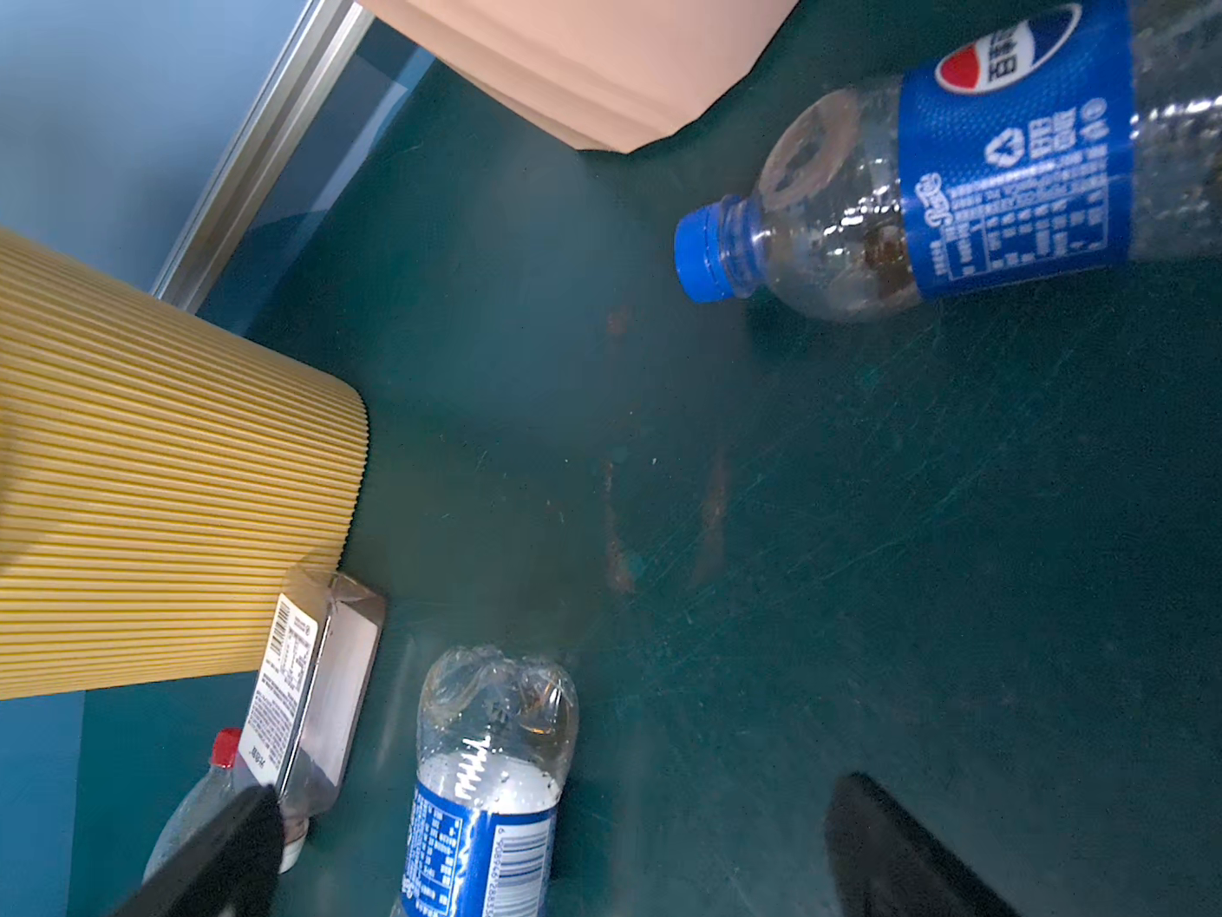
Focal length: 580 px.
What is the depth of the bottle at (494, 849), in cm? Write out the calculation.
Real span ≈ 5.2 cm
Opposite edges: (409, 837), (550, 857)
Span in the image = √((550 - 409)² + (857 - 837)²) = 142 px
Distance = focal length · real span / span in the image = 580 · 5.2 / 142 = 21.2 cm
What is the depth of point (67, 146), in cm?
41.7
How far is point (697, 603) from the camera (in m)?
0.22
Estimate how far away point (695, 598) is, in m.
0.22
